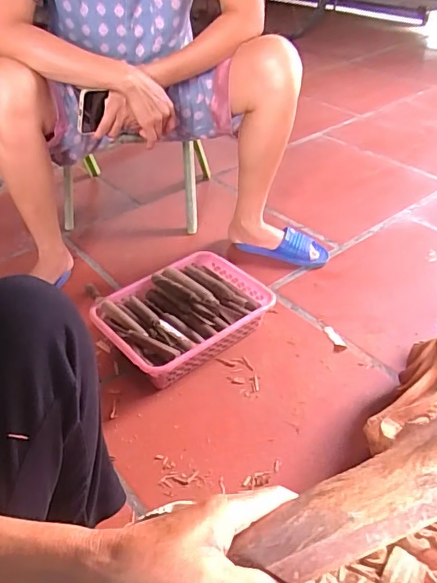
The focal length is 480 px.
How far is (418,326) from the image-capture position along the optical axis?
0.994 metres

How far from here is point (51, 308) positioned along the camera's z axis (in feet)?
1.283

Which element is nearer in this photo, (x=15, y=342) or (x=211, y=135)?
(x=15, y=342)

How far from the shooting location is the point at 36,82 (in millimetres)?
800

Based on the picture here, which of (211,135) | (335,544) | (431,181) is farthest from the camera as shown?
(431,181)

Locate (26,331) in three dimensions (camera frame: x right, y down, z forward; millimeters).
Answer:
(-158, 33, 382)

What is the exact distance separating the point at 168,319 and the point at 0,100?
1.562 ft

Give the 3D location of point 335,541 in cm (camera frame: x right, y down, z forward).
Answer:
(7.0, 15.0, 28.5)

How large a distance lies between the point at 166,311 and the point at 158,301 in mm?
33

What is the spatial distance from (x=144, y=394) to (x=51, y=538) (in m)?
0.560

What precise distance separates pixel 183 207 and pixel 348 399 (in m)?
0.752

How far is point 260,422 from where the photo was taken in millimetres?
816

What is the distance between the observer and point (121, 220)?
4.385 ft

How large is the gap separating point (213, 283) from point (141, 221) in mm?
416

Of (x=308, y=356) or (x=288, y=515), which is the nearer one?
(x=288, y=515)

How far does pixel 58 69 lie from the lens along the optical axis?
0.816 metres

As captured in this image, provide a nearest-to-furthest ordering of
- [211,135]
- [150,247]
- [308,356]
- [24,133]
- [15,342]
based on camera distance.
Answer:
1. [15,342]
2. [24,133]
3. [308,356]
4. [211,135]
5. [150,247]

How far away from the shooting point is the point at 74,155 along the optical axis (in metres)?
1.006

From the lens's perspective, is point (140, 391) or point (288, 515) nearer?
point (288, 515)

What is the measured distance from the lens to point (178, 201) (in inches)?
54.99

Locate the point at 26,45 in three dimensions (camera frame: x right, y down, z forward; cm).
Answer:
(-32.2, -40.9, 79.8)

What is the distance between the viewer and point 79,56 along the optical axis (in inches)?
31.62

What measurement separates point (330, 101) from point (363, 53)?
0.655 metres
